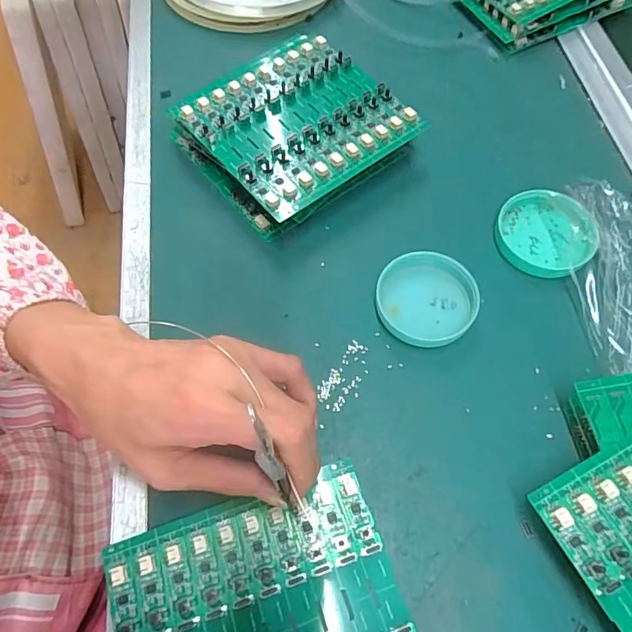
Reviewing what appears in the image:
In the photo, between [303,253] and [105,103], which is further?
[105,103]

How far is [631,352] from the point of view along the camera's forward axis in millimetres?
310

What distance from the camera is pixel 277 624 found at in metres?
0.243

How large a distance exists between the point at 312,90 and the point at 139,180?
15.0 centimetres

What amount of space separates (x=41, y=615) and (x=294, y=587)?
0.199m

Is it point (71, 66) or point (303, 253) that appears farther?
point (71, 66)

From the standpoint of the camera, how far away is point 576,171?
1.220 feet

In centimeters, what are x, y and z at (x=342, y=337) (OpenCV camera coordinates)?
(1.7, 1.4, 31.5)

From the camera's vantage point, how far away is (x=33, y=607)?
0.326m

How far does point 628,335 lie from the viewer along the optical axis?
0.314m

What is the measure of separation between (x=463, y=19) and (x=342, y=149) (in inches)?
8.66

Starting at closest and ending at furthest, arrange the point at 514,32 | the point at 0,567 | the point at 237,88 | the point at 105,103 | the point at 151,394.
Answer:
the point at 151,394 → the point at 0,567 → the point at 237,88 → the point at 514,32 → the point at 105,103

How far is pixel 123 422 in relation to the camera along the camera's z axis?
0.223 metres

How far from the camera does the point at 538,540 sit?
261mm

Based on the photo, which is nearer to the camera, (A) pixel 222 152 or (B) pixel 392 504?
(B) pixel 392 504

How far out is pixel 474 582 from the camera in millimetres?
252

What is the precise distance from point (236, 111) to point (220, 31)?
0.157 meters

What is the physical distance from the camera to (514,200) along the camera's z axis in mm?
354

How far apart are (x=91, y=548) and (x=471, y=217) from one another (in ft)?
1.225

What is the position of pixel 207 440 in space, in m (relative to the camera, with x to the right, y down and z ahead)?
(-0.047, 0.054, 0.212)

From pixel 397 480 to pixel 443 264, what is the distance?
0.469 feet

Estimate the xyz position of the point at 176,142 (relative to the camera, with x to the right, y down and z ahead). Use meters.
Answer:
(-0.112, -0.140, 0.392)

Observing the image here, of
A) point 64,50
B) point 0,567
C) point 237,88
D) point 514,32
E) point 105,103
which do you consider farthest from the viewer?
point 105,103
